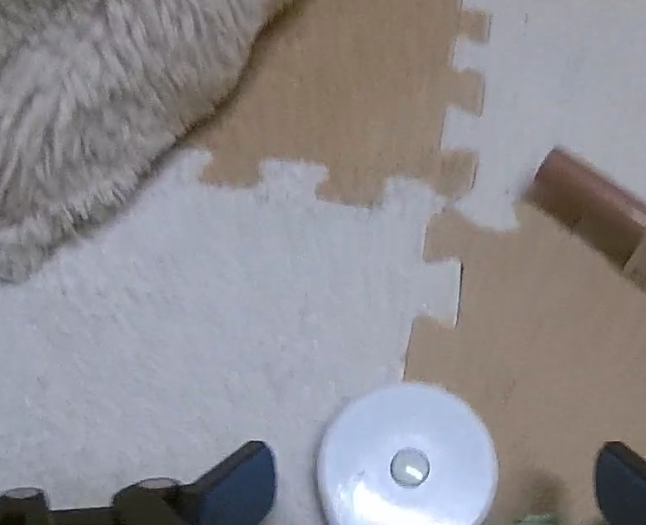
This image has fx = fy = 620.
[INFO] distance the surface at <340, 442> to the surface at <288, 199>: 0.10 m
[INFO] camera range to the surface at <39, 222>: 0.21 m
[INFO] range to the white round tape measure: 0.17 m
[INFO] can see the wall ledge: no
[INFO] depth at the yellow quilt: not in frame
